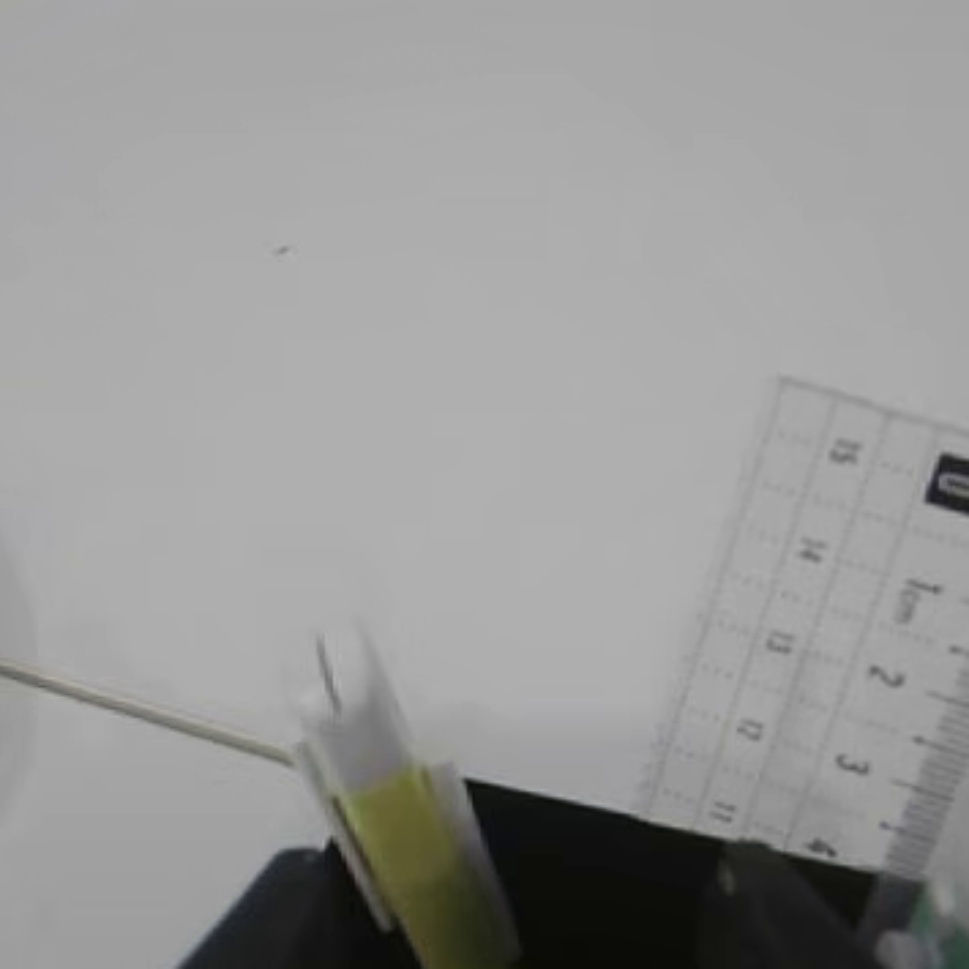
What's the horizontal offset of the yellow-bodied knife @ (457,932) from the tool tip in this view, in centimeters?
0.5 centimetres left

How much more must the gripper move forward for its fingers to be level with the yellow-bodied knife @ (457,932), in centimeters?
1.4 centimetres

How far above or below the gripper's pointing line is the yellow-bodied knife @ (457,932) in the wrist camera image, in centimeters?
1.6 centimetres down

